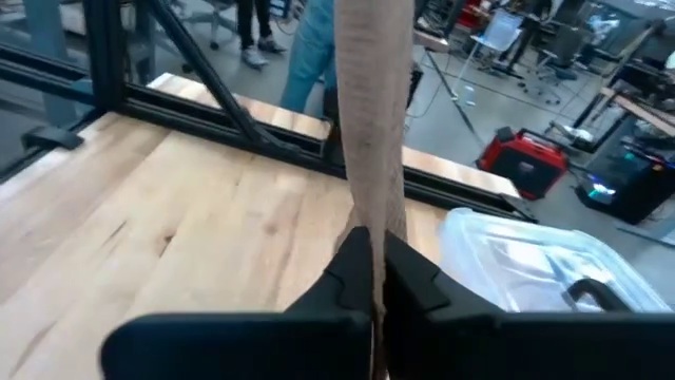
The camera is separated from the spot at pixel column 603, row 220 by 257.6cm.
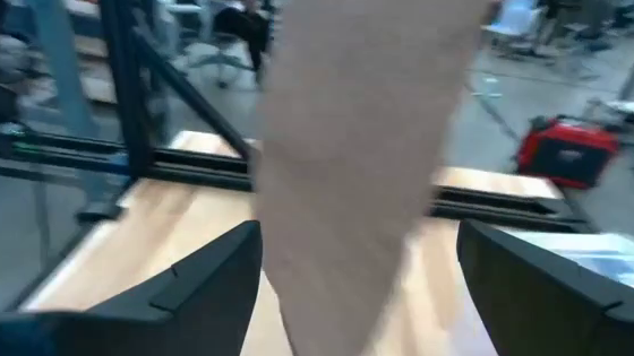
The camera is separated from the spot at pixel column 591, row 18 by 401.3cm.
